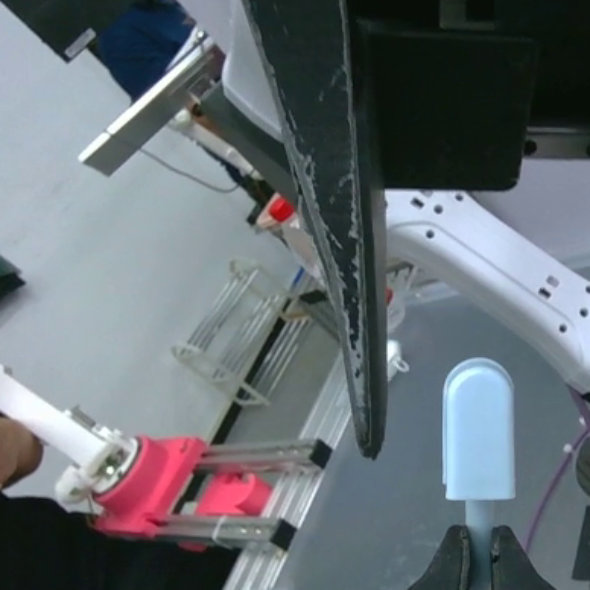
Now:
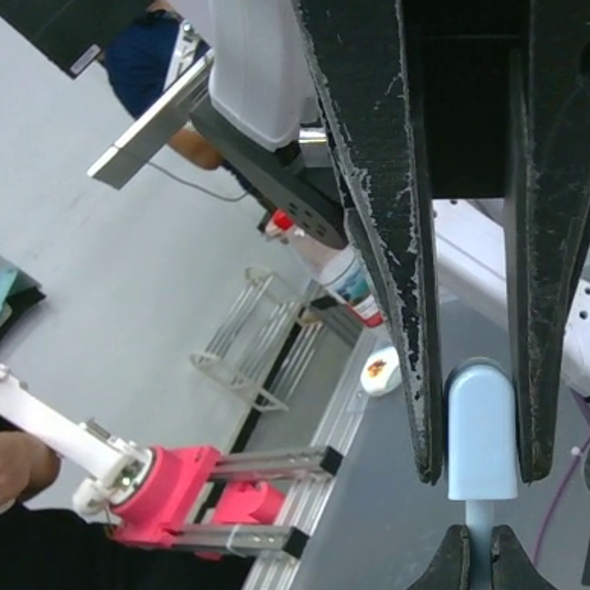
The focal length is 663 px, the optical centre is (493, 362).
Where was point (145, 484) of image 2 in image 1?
[129, 473]
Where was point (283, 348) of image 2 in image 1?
[266, 343]
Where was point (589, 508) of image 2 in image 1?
[580, 505]
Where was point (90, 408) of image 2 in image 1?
[73, 396]
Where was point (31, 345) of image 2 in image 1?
[9, 331]
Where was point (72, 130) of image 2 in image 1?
[57, 114]
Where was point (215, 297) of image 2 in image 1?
[198, 289]
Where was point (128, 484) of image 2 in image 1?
[112, 473]
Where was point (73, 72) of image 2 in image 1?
[67, 55]
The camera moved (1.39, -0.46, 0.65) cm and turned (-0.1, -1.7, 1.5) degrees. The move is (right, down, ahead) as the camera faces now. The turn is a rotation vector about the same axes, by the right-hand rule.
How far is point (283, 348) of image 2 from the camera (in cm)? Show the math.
Match in image 1: (266, 343)
Lens distortion: small
With the camera's turn undone = (266, 343) rotated by (0.1, 1.7, -1.5) degrees = (287, 348)
Shift in x = 287 - 283 = 4 px, too small to triangulate
Estimated depth ≈ 272.6 cm
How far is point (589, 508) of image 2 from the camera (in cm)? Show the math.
Match in image 1: (580, 505)
Lens distortion: small
With the camera's turn undone = (580, 505) rotated by (0.1, 1.7, -1.5) degrees = (604, 502)
Shift in x = 604 - 589 = 15 px
Pixels from centre = 604 - 493 = 111 px
Depth = (focal length · move right - pixels from centre · move ahead) / shift = (663 · 1.39 - 111 · 0.65) / 15 = (921.57 - 72.15) / 15 = 849.42 / 15 = 56.6 cm
